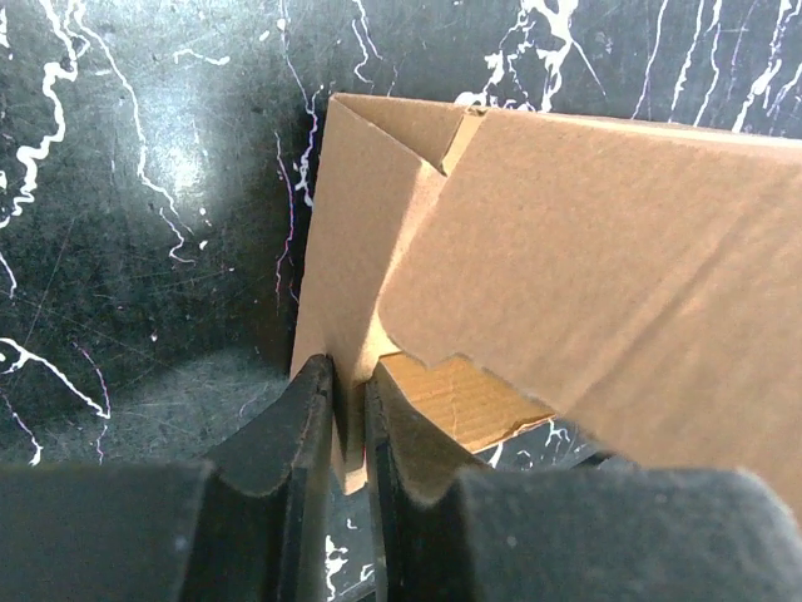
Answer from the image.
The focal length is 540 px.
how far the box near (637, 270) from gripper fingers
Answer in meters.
0.082 meters
